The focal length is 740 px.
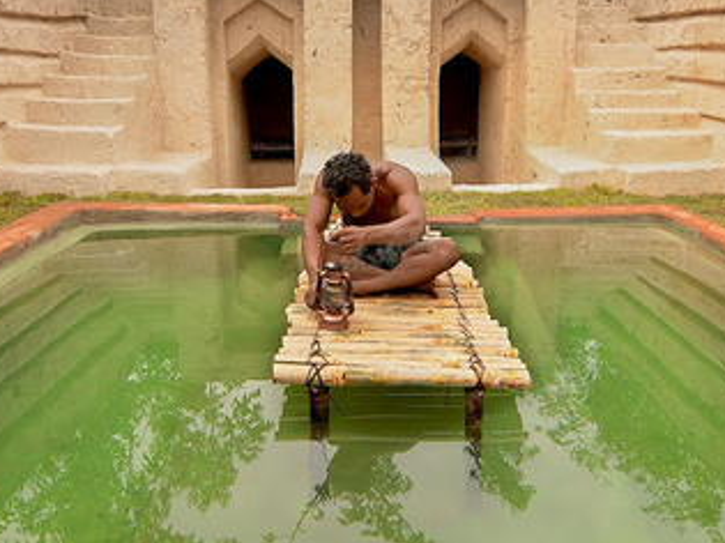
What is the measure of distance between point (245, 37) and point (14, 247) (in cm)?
538

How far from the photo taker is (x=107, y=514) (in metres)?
2.90

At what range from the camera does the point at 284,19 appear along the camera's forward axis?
9.97 m

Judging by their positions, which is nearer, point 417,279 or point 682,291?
point 417,279

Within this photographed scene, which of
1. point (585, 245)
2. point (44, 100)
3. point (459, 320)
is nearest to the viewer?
point (459, 320)

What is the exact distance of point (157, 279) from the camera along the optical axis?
565 centimetres

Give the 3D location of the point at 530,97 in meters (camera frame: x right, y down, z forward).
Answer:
(2.23, -2.31, 9.79)

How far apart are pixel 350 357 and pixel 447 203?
4.43 m

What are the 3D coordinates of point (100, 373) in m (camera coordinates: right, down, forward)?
(-1.47, 0.57, 4.17)

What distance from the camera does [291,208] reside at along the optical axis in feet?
23.5

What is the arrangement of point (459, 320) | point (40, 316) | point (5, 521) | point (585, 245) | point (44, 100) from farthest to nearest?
point (44, 100) > point (585, 245) > point (40, 316) > point (459, 320) > point (5, 521)

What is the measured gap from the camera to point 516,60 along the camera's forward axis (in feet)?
33.2

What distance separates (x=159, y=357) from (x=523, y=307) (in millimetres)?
2438

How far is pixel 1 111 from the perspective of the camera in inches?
314

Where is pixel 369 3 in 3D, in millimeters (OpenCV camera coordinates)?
(99, -3821, 10447)

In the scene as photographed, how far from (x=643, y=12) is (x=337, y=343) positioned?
28.2 feet

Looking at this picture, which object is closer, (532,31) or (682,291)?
(682,291)

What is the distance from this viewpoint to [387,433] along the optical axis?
3.46 m

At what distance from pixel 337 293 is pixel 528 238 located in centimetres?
345

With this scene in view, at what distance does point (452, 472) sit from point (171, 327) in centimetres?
236

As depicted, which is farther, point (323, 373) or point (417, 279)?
point (417, 279)

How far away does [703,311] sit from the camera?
197 inches

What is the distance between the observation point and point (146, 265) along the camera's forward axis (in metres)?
5.96
